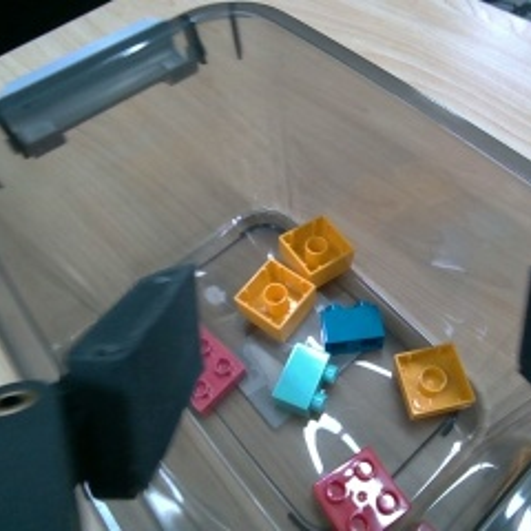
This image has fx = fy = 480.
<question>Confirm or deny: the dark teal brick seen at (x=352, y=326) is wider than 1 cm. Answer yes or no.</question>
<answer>Yes</answer>
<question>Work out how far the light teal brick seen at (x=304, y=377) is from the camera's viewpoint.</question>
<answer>Around 24.0 cm</answer>
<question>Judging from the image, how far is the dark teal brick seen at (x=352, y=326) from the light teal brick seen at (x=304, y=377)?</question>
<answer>Around 3.7 cm</answer>
